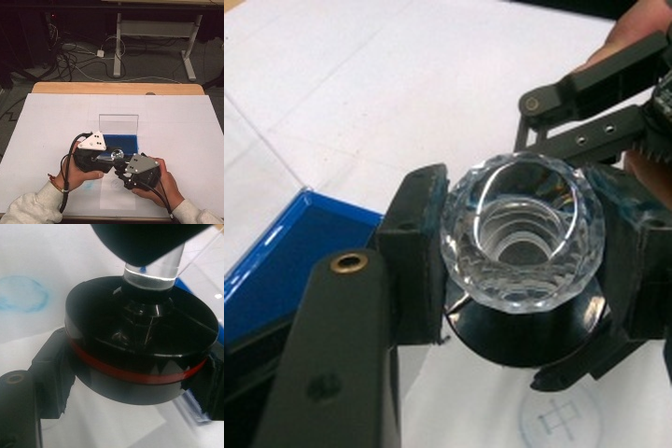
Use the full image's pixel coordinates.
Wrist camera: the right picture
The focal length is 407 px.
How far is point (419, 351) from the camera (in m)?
0.206
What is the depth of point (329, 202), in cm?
24.3
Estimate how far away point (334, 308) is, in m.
0.066
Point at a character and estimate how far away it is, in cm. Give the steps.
Location: (564, 420)
Edges: (519, 415), (600, 415)
Size in the image = 600 - 519 = 81 px
Physical size ≈ 3.9 cm
Depth = focal length × physical size / size in the image = 407 × 3.9 / 81 = 19.6 cm
